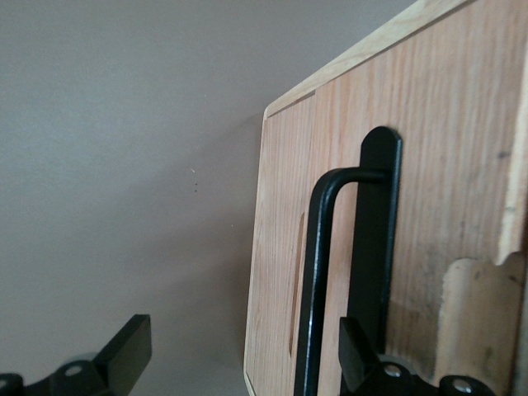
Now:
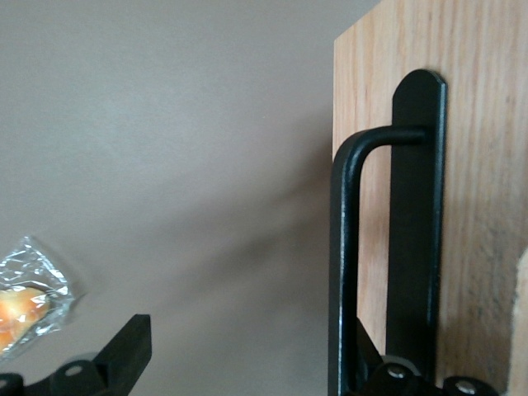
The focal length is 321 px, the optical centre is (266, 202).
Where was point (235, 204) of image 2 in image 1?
[73, 210]
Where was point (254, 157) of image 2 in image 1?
[99, 164]
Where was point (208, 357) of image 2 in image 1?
hidden
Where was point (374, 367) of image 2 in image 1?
on the gripper
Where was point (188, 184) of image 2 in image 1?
[17, 183]
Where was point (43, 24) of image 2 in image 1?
out of view
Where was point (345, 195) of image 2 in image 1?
moved
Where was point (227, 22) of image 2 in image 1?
[79, 23]
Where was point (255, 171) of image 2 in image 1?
[99, 178]
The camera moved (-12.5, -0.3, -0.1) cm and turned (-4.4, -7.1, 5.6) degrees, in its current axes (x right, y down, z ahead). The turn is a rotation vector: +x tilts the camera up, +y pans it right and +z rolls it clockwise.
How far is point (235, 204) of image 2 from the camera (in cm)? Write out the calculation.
Same point in image 1: (73, 210)
Lens distortion: small
Corrected for the turn = (73, 210) rotated by (4.4, 7.1, -5.6) degrees = (124, 201)
Parallax in x = 124 − 235 = -111 px
Pixels from centre = 124 − 266 = -142 px
Depth = (focal length × move right − pixels from centre × move ahead) / parallax = (321 × (-12.5) − (-142) × (-0.1)) / (-111) = (-4012.5 − 14.2) / (-111) = -4026.7 / (-111) = 36.3 cm
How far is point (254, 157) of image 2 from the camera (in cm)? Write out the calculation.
Same point in image 1: (99, 164)
Lens distortion: small
Corrected for the turn = (99, 164) rotated by (4.4, 7.1, -5.6) degrees = (141, 155)
Parallax in x = 141 − 254 = -113 px
Pixels from centre = 141 − 266 = -125 px
Depth = (focal length × move right − pixels from centre × move ahead) / parallax = (321 × (-12.5) − (-125) × (-0.1)) / (-113) = (-4012.5 − 12.5) / (-113) = -4025 / (-113) = 35.6 cm
